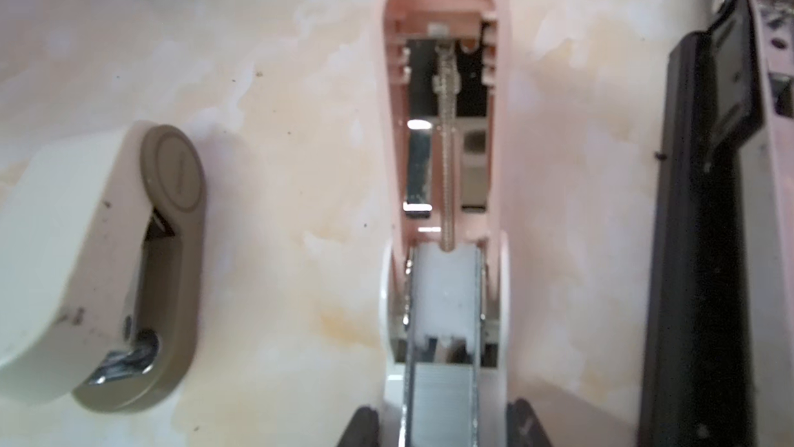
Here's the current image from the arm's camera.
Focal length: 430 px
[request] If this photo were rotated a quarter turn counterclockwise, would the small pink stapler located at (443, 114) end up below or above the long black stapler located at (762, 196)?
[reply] below
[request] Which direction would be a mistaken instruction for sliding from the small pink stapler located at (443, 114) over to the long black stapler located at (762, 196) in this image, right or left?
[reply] left
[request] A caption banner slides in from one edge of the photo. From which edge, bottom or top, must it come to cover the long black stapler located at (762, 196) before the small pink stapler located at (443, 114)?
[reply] bottom
